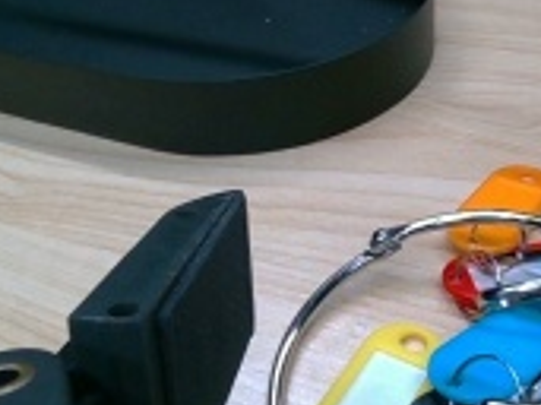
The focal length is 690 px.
[request] depth of the point at (x=305, y=216)
(Unit: cm) Answer in JSON.
[reply] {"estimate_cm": 21.5}
[request] Compare the depth of the point at (x=435, y=204) and the point at (x=191, y=336). Which is farther? Answer in JSON.
[reply] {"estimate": "point at (x=435, y=204)"}
[request] What's nearer the camera in this picture, the point at (x=42, y=147) or the point at (x=204, y=346)? Answer in JSON.
[reply] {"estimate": "point at (x=204, y=346)"}
[request] what is distance between the point at (x=305, y=216) and the point at (x=191, y=336)
(Unit: cm) Answer in JSON.
[reply] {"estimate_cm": 13.8}
[request] Distance from camera to the point at (x=495, y=317): does it exceed 13 cm? Answer in JSON.
[reply] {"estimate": true}
[request] what is distance between the point at (x=204, y=346) and the point at (x=42, y=147)
(Unit: cm) Answer in JSON.
[reply] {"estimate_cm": 19.7}
[request] So how far away from us is the point at (x=257, y=26) in this picture in cm? Answer in JSON.
[reply] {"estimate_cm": 30.9}
